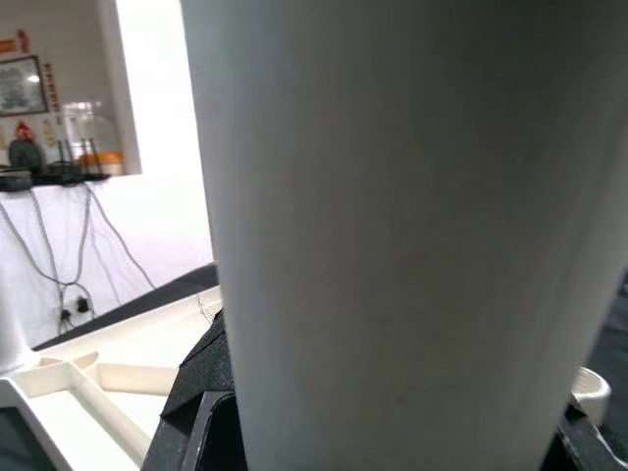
farthest of the spot at [19, 400] and the spot at [529, 269]: The spot at [19, 400].
additional distance the spot at [580, 413] beyond the spot at [599, 23]: 2.5 cm.
deeper of the spot at [232, 375] and the spot at [471, 219]: The spot at [232, 375].
the spot at [599, 23] to the spot at [19, 400] straight line: 51.6 cm.
